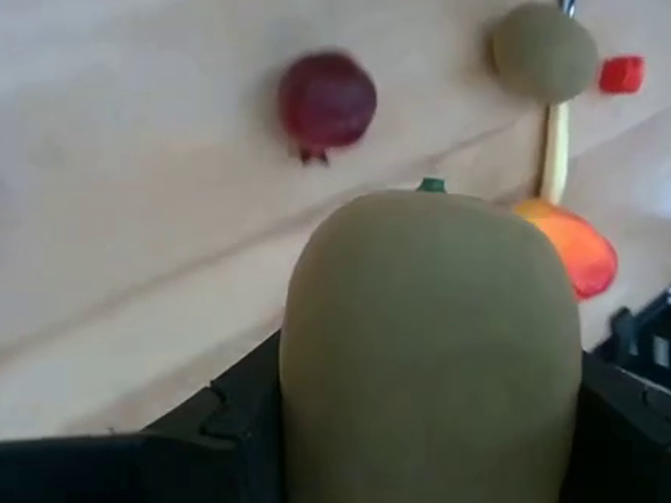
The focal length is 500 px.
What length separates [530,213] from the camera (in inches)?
12.24

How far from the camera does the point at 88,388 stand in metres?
0.233

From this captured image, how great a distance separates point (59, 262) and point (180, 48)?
10.6 centimetres

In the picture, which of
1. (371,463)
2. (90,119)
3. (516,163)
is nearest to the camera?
(371,463)

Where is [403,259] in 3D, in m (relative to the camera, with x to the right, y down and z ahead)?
(0.009, 0.001, 0.062)

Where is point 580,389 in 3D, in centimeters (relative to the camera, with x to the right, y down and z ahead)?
(3.8, 2.2, 7.5)

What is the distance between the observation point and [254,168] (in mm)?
251

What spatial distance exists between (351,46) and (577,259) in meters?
0.195

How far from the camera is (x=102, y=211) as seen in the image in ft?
0.727

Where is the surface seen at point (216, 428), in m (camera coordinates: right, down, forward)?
(-0.015, 0.023, 0.064)

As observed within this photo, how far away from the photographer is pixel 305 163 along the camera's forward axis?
263 millimetres

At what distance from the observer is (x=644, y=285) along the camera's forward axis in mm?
466

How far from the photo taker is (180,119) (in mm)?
229

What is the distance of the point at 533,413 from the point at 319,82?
18.7 centimetres

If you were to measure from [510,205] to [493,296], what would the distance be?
308 mm

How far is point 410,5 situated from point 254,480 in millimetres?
272

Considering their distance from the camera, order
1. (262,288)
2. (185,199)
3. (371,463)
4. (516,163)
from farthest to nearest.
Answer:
1. (516,163)
2. (262,288)
3. (185,199)
4. (371,463)

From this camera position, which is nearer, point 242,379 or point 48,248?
point 242,379

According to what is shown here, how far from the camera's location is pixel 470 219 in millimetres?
66

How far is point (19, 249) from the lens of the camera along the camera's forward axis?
0.209 meters

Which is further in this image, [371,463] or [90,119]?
[90,119]

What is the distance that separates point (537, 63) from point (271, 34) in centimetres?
15.4

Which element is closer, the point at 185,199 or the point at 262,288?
the point at 185,199
